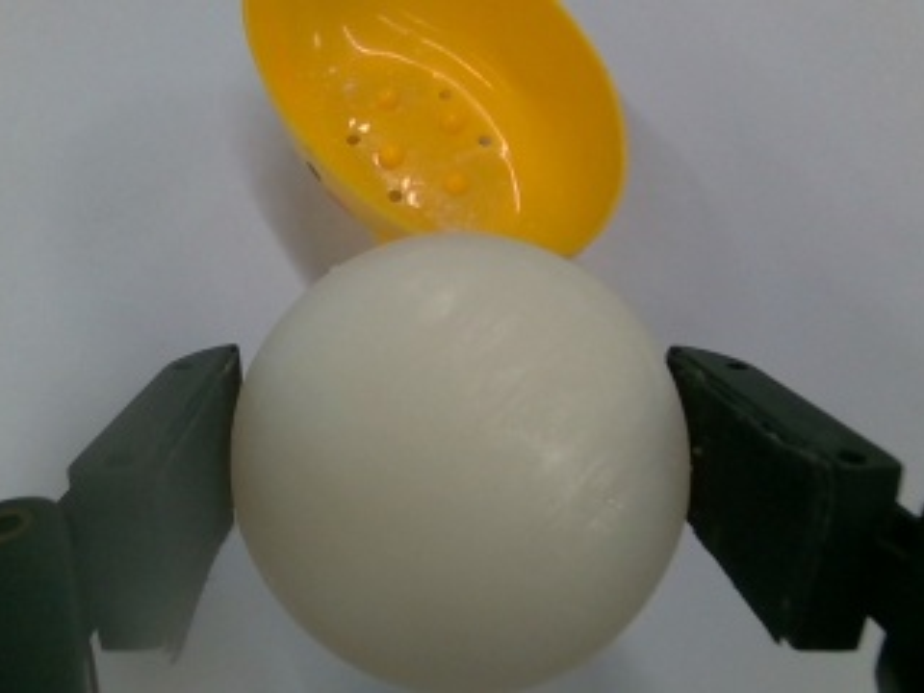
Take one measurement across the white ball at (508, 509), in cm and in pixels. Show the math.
True span: about 5.9 cm
Edges: (299, 301), (624, 625)
Span in pixels = sqrt((624 - 299)^2 + (625 - 301)^2) = 459 px
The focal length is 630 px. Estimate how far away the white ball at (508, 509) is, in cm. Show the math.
Distance = focal length * true span / span in pixels = 630 * 5.9 / 459 = 8.1 cm
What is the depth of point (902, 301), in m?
0.181
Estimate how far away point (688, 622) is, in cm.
15.7
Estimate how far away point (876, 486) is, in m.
0.064
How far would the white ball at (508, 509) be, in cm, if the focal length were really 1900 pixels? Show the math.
Distance = focal length * true span / span in pixels = 1900 * 5.9 / 459 = 24.4 cm
